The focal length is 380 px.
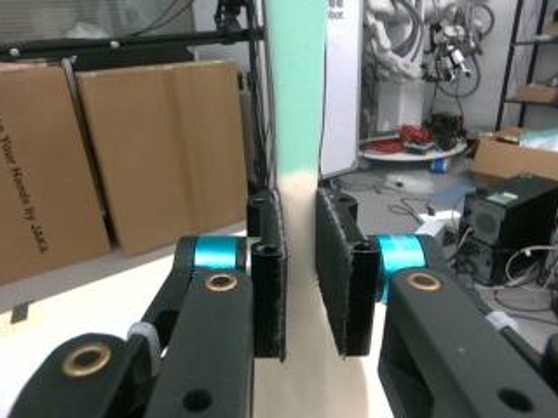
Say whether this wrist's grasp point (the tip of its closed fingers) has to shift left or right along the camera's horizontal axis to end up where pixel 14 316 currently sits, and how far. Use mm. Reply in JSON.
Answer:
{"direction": "left", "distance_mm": 398}

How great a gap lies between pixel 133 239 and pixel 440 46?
8.081 feet

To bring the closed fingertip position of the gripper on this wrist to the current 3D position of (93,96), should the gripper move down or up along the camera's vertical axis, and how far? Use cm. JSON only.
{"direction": "up", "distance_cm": 49.8}

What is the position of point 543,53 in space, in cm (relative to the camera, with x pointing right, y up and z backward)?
(180.4, 106.9, -267.0)

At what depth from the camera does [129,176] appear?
180.1 cm

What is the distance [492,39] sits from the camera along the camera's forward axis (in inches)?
112.14

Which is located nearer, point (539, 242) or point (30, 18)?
point (539, 242)

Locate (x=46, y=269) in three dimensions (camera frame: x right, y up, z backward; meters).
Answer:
(-1.140, -0.295, -1.792)

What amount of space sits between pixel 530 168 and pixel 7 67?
2686 mm

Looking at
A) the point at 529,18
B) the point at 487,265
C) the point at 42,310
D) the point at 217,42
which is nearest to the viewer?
the point at 42,310

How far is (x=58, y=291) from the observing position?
1648mm

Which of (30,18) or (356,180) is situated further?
(356,180)

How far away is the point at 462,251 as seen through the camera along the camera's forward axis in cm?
161.1

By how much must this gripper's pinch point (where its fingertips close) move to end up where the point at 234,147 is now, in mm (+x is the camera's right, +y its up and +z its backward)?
(-248, 346, -1959)

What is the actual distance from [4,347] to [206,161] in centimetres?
160.0

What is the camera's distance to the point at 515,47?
2.730 metres

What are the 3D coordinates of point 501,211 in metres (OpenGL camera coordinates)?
(0.808, -0.010, -1.418)

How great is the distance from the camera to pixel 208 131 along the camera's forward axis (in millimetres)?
1955

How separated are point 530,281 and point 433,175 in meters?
1.301

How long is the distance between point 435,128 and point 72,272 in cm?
271.5

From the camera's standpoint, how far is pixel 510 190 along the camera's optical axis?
5.029 ft

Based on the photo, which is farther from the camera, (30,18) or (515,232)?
(30,18)

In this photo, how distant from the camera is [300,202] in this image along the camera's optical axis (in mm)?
110

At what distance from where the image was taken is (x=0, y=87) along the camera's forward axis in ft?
4.846

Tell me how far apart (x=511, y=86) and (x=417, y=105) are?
65.9cm

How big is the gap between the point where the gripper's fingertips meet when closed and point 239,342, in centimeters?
6.1

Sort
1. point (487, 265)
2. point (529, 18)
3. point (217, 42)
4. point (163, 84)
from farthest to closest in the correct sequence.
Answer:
point (529, 18)
point (163, 84)
point (487, 265)
point (217, 42)
